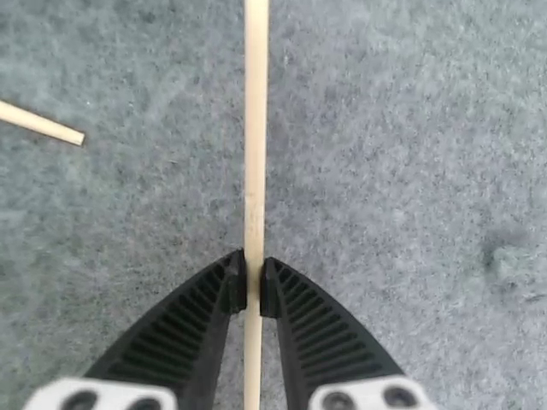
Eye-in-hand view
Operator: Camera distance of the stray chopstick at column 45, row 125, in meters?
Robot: 0.135 meters
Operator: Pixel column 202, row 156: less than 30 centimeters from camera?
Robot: Yes
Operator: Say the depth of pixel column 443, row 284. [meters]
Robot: 0.213 meters
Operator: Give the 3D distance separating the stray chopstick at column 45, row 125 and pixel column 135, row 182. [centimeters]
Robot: 3.5 centimeters
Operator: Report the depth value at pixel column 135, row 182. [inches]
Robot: 5.8 inches
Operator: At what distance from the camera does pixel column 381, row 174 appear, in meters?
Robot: 0.200 meters
